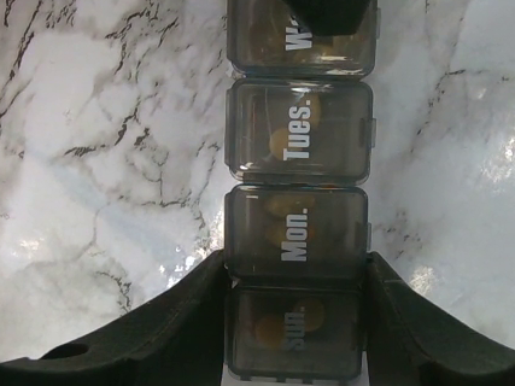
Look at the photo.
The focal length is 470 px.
I need the length of the pill box near (294, 132).
around 41 mm
What distance is the pill box near (294, 132) from the camera at?
Depth: 128 mm.
Width of the pill box near (294, 132) please.
27 mm, roughly.
